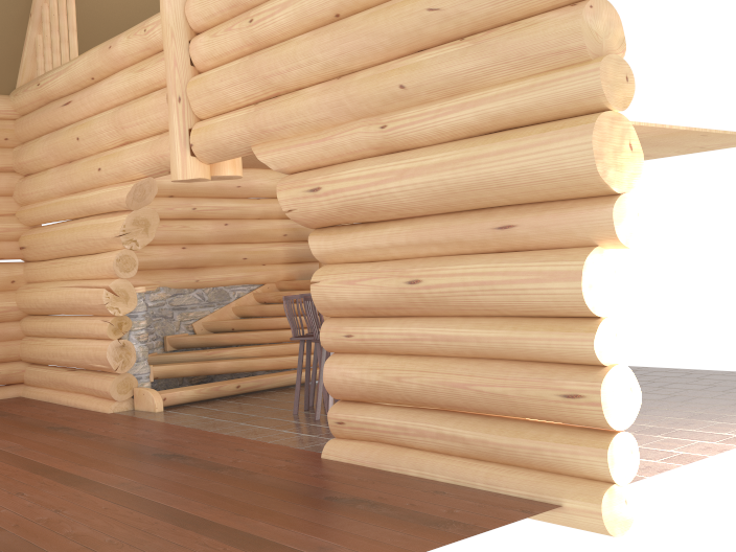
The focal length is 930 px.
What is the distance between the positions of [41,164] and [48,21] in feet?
6.53

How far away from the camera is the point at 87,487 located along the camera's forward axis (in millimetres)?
7321

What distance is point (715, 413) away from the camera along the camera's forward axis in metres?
8.69

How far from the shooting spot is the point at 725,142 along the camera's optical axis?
12.7m

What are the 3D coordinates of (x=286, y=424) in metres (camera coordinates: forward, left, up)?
(9.68, 0.84, -1.55)

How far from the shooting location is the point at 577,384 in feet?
18.9

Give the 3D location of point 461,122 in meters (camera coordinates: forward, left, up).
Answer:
(6.54, -0.66, 1.08)

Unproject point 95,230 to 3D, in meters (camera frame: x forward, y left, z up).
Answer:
(11.70, 3.38, 0.57)

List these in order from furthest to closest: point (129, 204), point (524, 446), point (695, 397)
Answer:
point (129, 204) > point (695, 397) > point (524, 446)

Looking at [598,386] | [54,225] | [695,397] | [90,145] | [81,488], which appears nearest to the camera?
[598,386]

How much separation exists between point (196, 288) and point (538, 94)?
8556 millimetres

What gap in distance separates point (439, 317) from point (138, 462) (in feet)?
10.3

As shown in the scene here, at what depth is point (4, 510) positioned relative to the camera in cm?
675

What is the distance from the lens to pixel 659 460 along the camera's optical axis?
6.89 meters

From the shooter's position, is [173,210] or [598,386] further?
[173,210]

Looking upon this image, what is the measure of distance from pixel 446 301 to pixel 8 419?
6997 millimetres

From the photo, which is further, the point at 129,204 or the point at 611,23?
the point at 129,204

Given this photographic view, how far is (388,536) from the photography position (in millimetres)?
5426

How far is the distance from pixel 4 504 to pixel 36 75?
8.41 metres

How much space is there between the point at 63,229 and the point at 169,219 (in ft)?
4.97

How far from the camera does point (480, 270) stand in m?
6.40

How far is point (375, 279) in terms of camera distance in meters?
7.29

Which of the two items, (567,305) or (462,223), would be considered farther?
(462,223)
